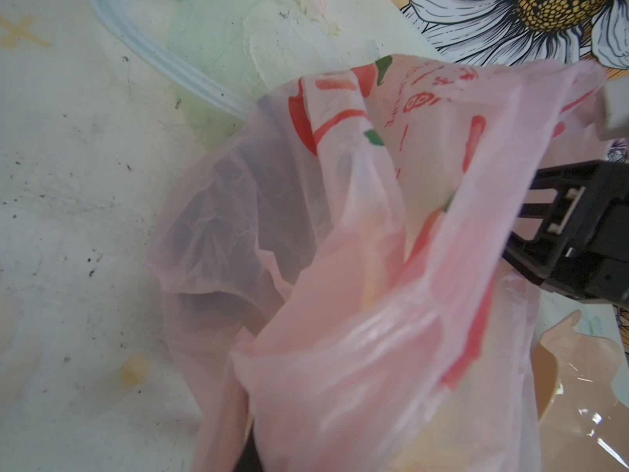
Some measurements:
Find the distance between point x=142, y=114 and point x=143, y=423. (Unit: inches) The distance is about 6.1 inches.
What's the camera depth reading for point x=16, y=104 in inches? Its depth is about 4.4 inches.
Quick check: how far is point x=160, y=292 from point x=82, y=266 in inches? Straight line: 1.5 inches.
In this picture, how far from the camera is point x=160, y=292 in inches? 5.3 inches, roughly.
Check whether point x=142, y=114 lies at a greater depth than point x=113, y=454. Return a boolean. true
I want to know how far point x=143, y=423 is from the camera. (Unit: inches) Roughly 4.7 inches from the viewpoint.
Where along the depth axis is point x=82, y=266, counting from the camera in inches? Roughly 4.6 inches from the viewpoint.
So how far is point x=16, y=104 from point x=113, y=454 in inches? approx 6.4 inches
